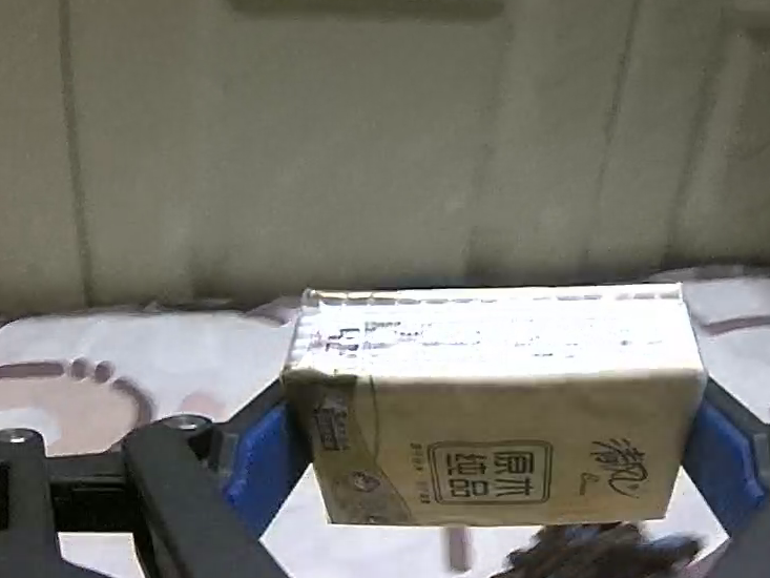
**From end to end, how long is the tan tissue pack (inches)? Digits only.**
2.7

